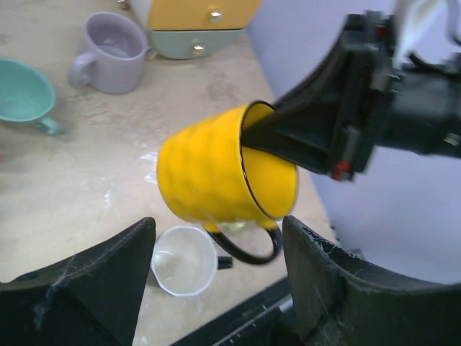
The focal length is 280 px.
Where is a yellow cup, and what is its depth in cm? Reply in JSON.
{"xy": [215, 180], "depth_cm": 18.0}
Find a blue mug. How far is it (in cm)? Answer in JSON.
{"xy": [27, 97], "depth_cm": 40.0}
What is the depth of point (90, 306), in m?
0.077
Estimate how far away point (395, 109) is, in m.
0.167
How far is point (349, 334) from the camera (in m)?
0.064
